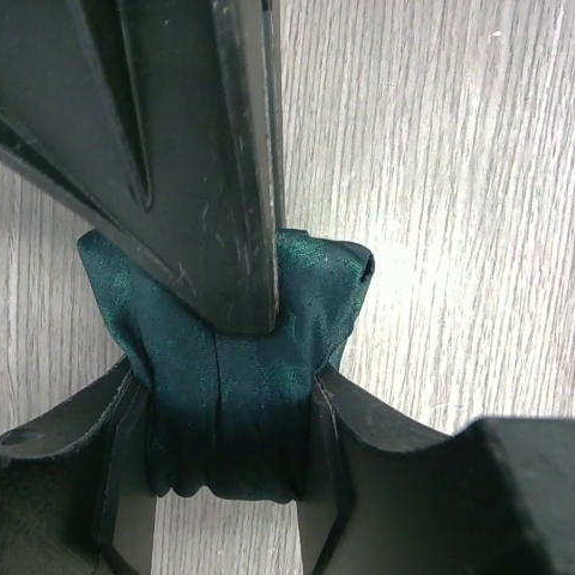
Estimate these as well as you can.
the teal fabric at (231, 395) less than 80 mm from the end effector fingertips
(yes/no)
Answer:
yes
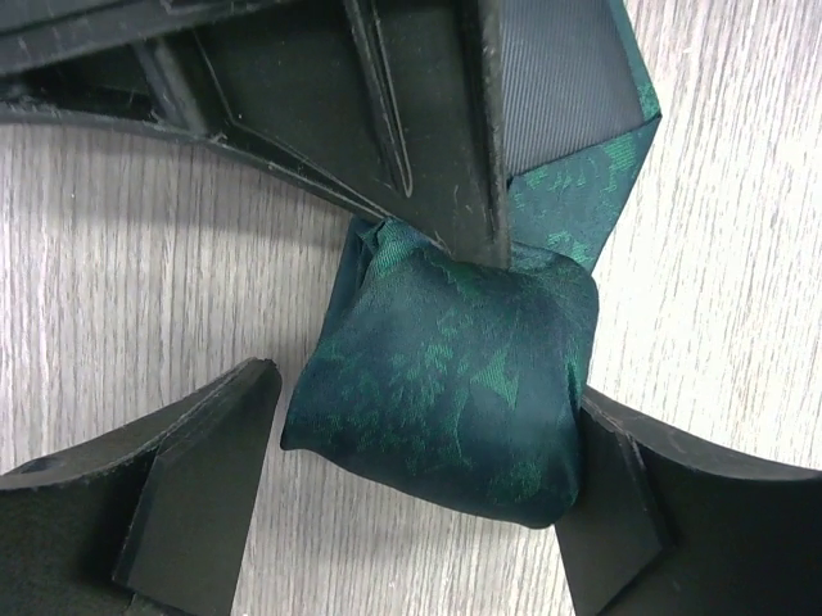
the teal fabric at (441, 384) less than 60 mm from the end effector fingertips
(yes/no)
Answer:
yes
